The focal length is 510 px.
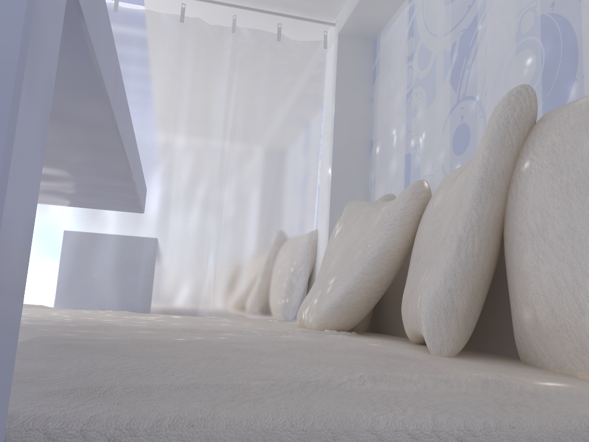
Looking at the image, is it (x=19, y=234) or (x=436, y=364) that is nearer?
(x=19, y=234)

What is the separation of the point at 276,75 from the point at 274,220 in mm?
750

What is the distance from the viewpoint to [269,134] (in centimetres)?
256

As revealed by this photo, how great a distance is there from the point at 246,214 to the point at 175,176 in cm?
38

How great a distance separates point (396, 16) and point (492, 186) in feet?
5.79

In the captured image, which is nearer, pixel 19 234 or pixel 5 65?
pixel 5 65

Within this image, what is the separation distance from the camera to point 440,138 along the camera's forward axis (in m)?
1.90

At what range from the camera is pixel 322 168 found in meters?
2.71

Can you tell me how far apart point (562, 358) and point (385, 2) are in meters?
2.03

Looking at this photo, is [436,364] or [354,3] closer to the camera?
[436,364]

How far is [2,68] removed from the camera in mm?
259

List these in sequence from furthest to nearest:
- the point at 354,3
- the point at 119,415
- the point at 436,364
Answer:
1. the point at 354,3
2. the point at 436,364
3. the point at 119,415

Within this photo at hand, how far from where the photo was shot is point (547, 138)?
0.88 m

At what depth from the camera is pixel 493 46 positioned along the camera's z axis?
63.8 inches

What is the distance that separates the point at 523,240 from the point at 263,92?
1.94 m

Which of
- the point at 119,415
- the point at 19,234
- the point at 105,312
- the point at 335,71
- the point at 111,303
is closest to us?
the point at 19,234

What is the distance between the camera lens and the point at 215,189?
246cm

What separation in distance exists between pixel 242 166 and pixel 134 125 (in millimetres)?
540

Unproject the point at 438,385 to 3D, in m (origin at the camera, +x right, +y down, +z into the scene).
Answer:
(0.15, 0.18, 0.55)

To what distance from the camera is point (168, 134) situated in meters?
2.44

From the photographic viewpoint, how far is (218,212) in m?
2.45

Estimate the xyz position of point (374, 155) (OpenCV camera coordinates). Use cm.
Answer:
(40, -33, 254)

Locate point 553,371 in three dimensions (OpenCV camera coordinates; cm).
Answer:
(40, 23, 78)
